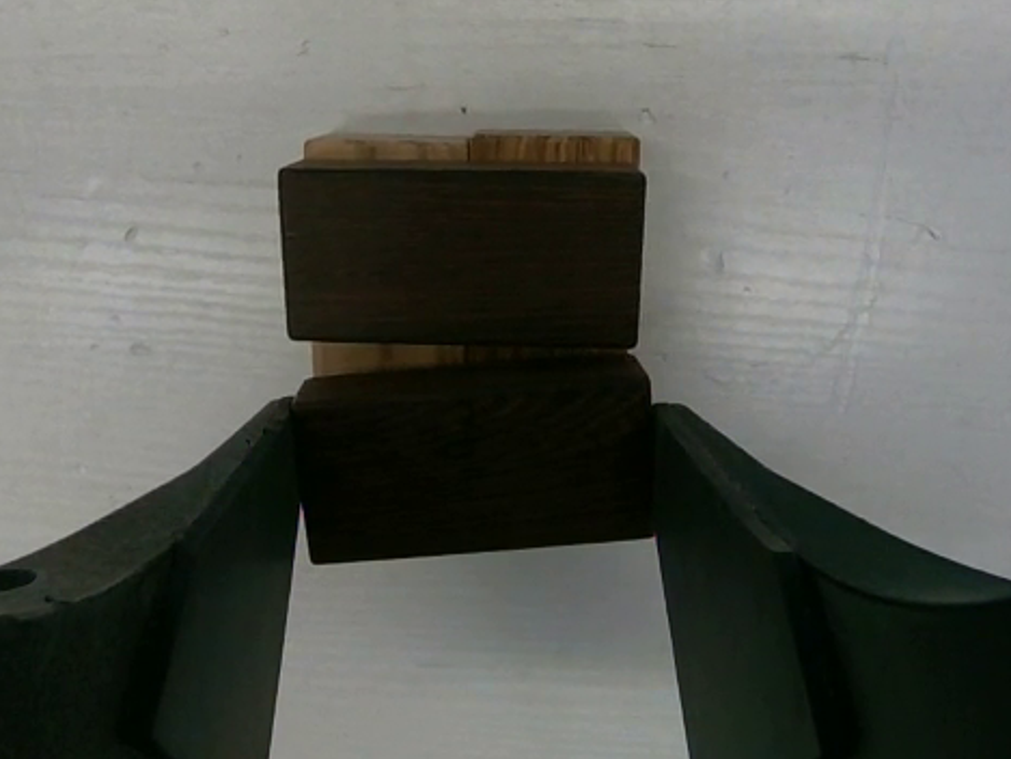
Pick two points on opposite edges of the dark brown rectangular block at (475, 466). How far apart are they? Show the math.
Actual span ~ 3.3 cm
Opposite edges: (467, 360), (483, 551)
Span in pixels = sqrt((483 - 467)**2 + (551 - 360)**2) = 192 px
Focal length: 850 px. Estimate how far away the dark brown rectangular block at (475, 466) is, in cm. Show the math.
Distance = focal length * actual span / span in pixels = 850 * 3.3 / 192 = 14.6 cm
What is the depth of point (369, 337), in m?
0.142
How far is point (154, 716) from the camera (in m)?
0.079
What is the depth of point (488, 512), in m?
0.143
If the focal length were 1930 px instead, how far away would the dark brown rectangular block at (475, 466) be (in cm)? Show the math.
Distance = focal length * actual span / span in pixels = 1930 * 3.3 / 192 = 33.2 cm
